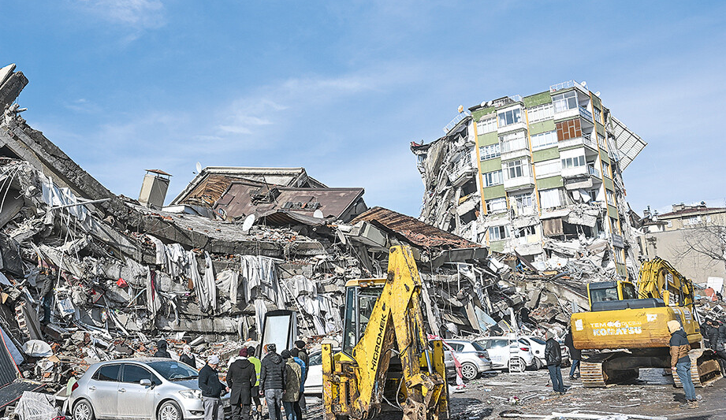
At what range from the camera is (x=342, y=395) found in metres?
8.79

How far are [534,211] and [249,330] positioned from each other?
128 ft

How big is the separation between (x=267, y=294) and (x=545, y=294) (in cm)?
2007

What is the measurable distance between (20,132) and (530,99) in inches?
1870

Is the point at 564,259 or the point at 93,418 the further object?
the point at 564,259

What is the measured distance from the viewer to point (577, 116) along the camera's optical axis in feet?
181

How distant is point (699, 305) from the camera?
4513cm

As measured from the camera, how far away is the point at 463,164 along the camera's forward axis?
202 ft

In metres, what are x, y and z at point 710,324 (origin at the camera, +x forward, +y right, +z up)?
(20.83, 11.68, -3.87)

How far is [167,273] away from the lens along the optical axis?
67.0 feet

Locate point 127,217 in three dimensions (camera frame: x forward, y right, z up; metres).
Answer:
(20.95, -8.45, -0.28)

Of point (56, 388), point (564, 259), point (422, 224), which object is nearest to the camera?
point (56, 388)

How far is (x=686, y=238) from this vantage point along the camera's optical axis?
70.3 meters

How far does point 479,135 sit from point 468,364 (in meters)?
43.1

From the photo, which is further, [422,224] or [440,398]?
[422,224]

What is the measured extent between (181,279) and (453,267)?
15.9m

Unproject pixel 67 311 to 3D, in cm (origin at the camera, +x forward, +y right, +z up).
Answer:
(1677, -859, -295)

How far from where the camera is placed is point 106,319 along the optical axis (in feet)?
58.2

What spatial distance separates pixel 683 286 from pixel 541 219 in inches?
1439

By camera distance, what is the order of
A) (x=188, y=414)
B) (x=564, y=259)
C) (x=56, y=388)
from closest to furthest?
(x=188, y=414), (x=56, y=388), (x=564, y=259)

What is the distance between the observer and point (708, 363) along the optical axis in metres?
15.4

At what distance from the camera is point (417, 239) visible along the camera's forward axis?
30758mm
